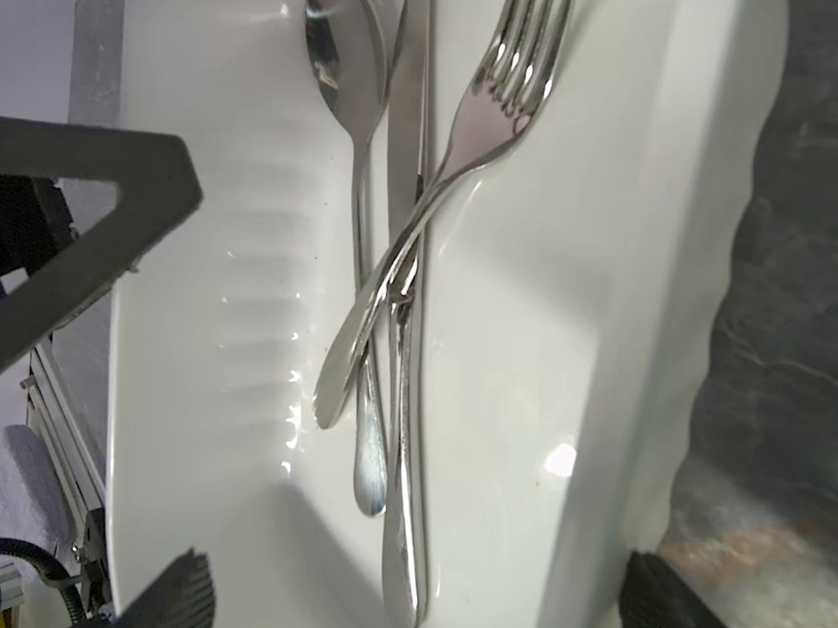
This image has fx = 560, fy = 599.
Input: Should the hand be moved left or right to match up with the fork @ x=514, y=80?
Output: right
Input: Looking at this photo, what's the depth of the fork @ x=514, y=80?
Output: It's 14 cm away.
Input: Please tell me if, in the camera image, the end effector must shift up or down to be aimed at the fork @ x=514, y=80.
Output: The answer is up.
